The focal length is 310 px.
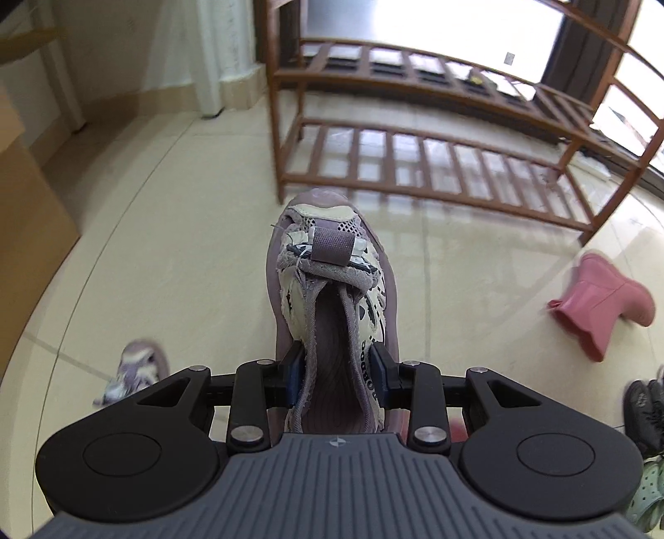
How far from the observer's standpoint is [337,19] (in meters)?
0.632

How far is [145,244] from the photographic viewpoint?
490 millimetres

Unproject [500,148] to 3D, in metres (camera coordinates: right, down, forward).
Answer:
(0.387, -0.298, 0.632)

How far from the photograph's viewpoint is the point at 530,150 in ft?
2.468

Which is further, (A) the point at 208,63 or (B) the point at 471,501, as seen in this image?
(A) the point at 208,63

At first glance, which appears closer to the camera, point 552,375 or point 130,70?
point 552,375

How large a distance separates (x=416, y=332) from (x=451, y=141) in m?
0.448

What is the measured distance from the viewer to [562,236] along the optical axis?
0.567m

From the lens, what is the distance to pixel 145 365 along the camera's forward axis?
342 millimetres

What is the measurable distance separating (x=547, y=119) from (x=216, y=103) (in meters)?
0.768

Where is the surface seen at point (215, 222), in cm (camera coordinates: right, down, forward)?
(-22.2, -9.0, 52.4)

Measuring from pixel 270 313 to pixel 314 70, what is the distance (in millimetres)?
348

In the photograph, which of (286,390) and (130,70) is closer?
(286,390)

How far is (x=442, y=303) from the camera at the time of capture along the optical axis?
0.462 metres

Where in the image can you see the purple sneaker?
(332, 299)

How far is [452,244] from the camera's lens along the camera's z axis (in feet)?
1.730

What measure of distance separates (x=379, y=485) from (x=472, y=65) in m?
0.652

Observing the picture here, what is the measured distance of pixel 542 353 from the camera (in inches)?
16.55
